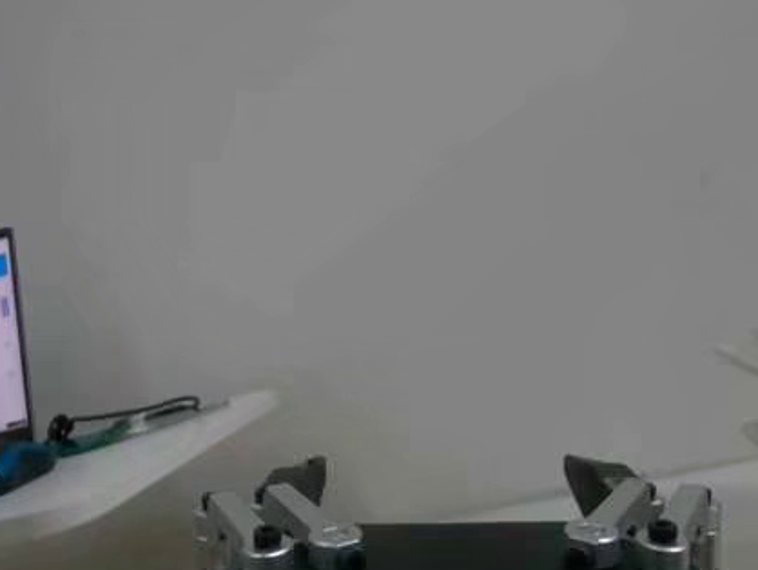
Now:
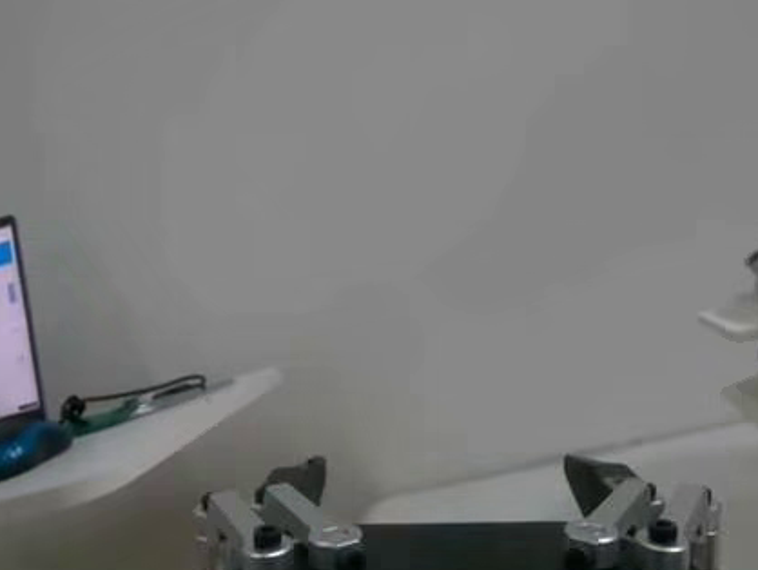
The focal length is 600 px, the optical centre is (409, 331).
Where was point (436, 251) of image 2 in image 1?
[440, 274]
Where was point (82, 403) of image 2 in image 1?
[70, 423]
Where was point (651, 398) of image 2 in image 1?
[659, 430]
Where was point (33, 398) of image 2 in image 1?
[22, 415]
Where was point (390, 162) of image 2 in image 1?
[396, 183]
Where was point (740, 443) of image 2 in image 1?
[752, 481]
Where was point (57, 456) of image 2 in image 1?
[39, 478]
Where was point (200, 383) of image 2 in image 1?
[193, 405]
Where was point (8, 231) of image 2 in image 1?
[4, 244]
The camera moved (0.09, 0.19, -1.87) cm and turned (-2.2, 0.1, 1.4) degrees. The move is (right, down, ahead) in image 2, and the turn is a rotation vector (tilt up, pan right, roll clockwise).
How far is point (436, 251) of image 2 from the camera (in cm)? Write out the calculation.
In image 1: (440, 274)
Lens distortion: small
With the camera's turn undone = (440, 274) rotated by (2.2, -0.1, -1.4) degrees = (437, 250)
Disparity in x = 437 - 436 = 1 px, too small to triangulate
Depth by eye ≈ 74.1 cm
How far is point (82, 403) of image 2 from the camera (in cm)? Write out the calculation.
In image 1: (70, 423)
Lens distortion: small
With the camera's turn undone = (70, 423) rotated by (2.2, -0.1, -1.4) degrees = (73, 408)
Disparity in x = 73 - 82 = -9 px, too small to triangulate
Depth by eye ≈ 59.5 cm
